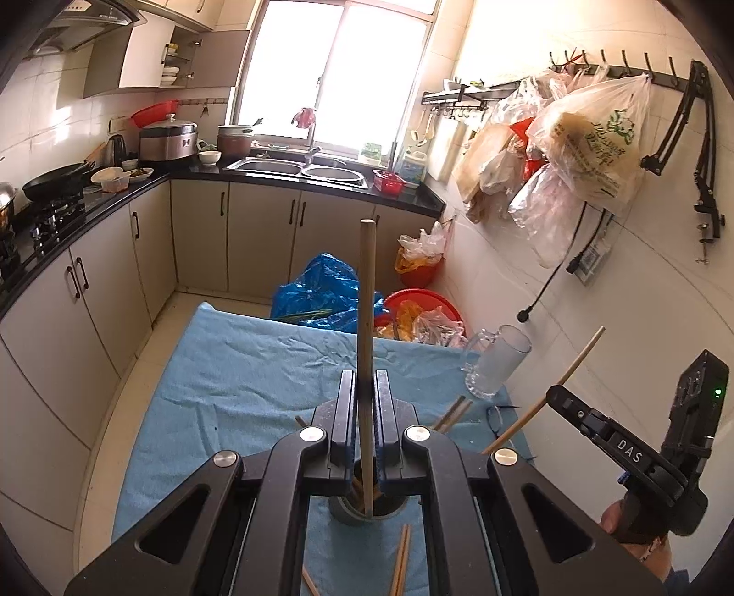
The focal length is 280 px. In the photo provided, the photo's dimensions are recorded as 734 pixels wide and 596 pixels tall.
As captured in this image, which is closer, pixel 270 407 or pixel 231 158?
pixel 270 407

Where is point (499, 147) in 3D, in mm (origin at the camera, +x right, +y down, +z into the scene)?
(448, -528, 754)

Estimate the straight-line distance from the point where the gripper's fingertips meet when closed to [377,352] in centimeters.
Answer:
45.6

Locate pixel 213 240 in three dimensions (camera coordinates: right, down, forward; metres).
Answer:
(-0.819, -0.357, 1.340)

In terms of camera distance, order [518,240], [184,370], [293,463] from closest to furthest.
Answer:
[293,463], [184,370], [518,240]

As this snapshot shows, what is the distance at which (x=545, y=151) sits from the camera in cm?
44.1

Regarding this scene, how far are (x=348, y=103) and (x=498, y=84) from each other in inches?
44.64

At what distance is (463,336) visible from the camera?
0.93 metres

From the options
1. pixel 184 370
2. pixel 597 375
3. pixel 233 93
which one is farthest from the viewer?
pixel 233 93

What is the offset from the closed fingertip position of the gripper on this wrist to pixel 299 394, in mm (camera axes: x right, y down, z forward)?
(-110, 115, 321)

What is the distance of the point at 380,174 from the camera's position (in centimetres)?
137.1

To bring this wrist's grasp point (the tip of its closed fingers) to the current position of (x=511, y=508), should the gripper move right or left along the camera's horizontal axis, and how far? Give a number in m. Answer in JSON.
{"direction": "right", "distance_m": 0.033}

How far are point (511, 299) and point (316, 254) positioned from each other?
3.283 feet

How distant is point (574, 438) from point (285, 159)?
192.3 centimetres

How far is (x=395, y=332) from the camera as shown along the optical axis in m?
0.88

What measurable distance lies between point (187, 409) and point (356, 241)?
47.40 inches

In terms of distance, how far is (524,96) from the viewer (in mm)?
515

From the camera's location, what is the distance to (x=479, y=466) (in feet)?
0.22

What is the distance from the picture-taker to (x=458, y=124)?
114.5 centimetres

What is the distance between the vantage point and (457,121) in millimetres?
1164

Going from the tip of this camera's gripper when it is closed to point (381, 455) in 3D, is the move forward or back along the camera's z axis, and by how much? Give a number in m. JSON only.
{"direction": "back", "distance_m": 0.056}

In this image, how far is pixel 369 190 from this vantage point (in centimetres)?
133.1

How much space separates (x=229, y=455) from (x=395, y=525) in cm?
37.3

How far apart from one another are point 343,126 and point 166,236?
4.196 feet

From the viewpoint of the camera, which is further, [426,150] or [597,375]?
[426,150]

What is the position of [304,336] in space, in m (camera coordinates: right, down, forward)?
(-0.123, 0.062, 0.562)

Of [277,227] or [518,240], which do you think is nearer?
[518,240]
